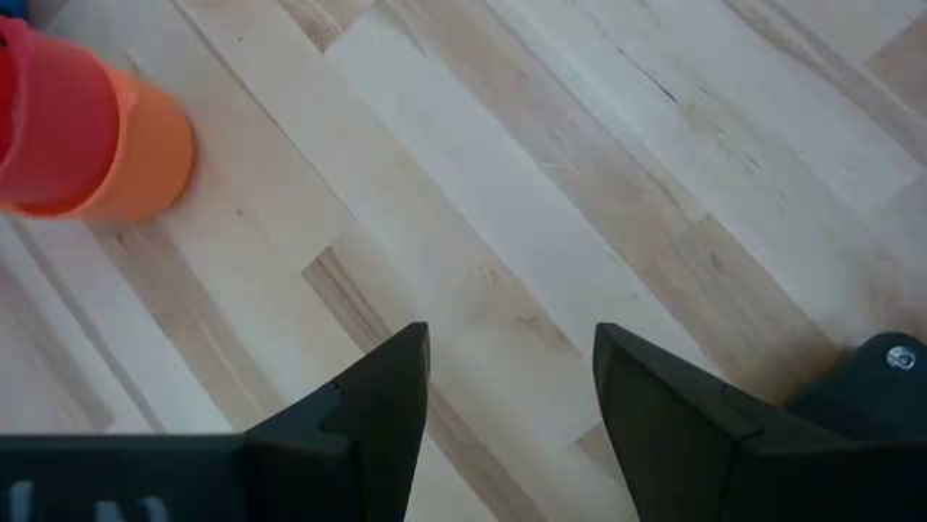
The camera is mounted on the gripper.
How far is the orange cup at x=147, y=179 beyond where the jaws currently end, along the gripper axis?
approx. 14.3 cm
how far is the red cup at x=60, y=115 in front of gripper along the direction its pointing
approx. 10.5 cm
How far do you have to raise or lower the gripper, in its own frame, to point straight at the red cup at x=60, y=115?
4.6 cm up
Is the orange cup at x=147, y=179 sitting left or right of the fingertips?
left
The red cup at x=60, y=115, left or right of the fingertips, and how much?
17.9 cm left
